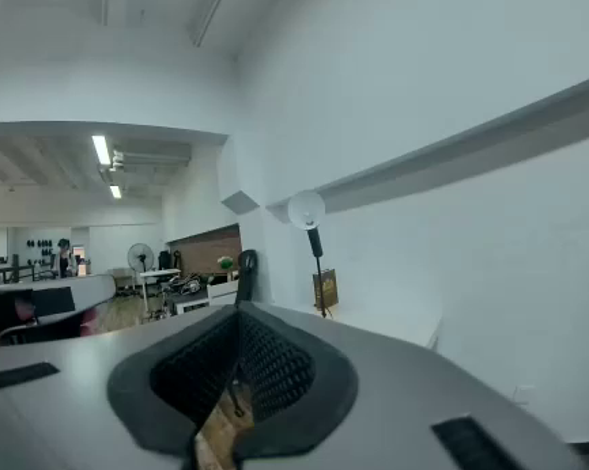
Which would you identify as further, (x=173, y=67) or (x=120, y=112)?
(x=173, y=67)

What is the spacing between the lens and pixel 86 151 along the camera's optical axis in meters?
2.663

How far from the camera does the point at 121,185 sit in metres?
3.705

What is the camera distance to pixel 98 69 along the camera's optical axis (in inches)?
29.88

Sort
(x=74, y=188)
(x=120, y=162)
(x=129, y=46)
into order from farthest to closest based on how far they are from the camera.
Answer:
(x=74, y=188)
(x=120, y=162)
(x=129, y=46)

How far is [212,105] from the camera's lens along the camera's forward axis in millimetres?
1402

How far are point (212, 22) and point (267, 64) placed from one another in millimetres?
671

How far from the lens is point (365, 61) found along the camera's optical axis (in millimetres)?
807

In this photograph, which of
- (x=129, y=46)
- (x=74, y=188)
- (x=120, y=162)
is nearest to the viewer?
(x=129, y=46)

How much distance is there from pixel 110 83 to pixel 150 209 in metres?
5.145

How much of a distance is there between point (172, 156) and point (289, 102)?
104.29 inches

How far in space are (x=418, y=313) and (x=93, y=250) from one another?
6.646m

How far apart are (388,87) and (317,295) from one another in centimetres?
114.7

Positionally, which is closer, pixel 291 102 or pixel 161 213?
pixel 291 102

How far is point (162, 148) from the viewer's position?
9.295ft

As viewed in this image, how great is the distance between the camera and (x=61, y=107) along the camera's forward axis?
0.629 meters

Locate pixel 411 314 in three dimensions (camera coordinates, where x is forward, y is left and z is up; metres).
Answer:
(0.994, -0.585, -0.397)

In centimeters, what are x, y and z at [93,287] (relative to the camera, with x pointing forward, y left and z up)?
(10.9, 14.7, -4.7)

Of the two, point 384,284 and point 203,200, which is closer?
point 384,284

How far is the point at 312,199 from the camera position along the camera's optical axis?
789 mm

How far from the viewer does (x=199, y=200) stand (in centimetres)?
287.6

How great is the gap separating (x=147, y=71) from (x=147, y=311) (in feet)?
12.615

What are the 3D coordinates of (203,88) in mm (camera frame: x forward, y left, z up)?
(1345, 720, 1234)
